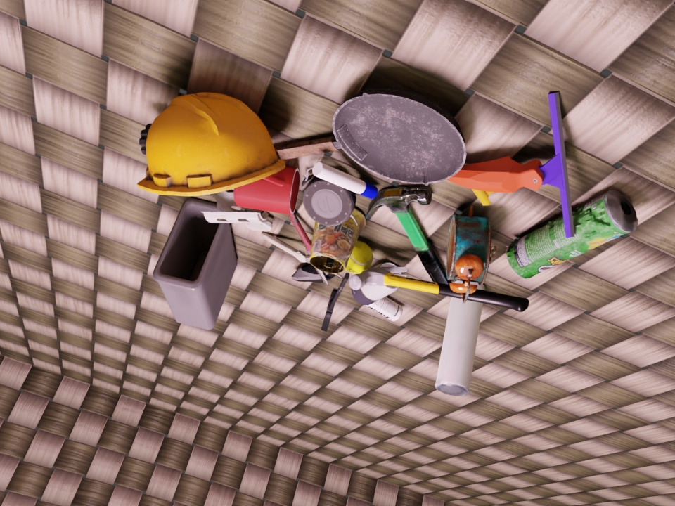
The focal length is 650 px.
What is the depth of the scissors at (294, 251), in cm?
129.9
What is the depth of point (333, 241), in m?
1.14
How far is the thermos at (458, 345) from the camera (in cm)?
127.4
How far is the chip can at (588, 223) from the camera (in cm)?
105.2
